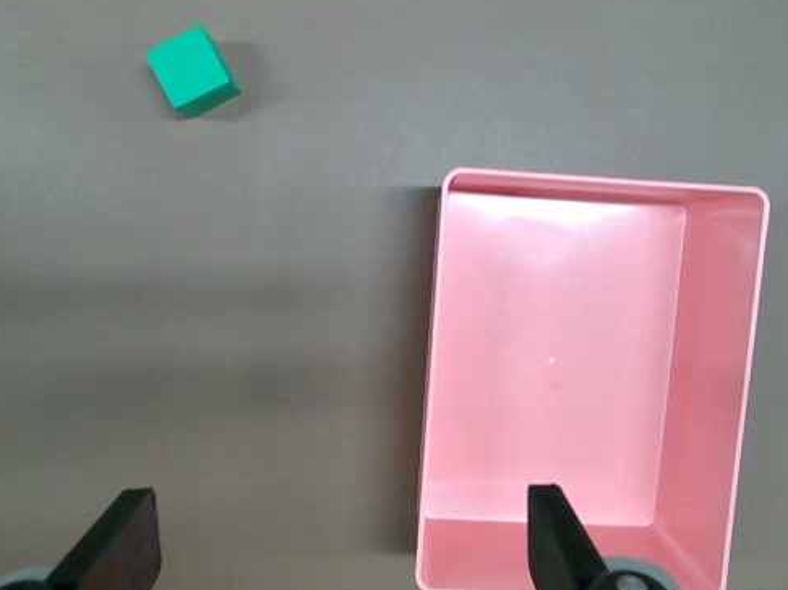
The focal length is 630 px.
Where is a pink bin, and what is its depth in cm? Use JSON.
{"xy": [595, 303], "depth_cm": 55.4}
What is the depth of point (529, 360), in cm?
55.8
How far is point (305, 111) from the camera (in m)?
0.53
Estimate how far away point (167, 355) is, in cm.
54.8
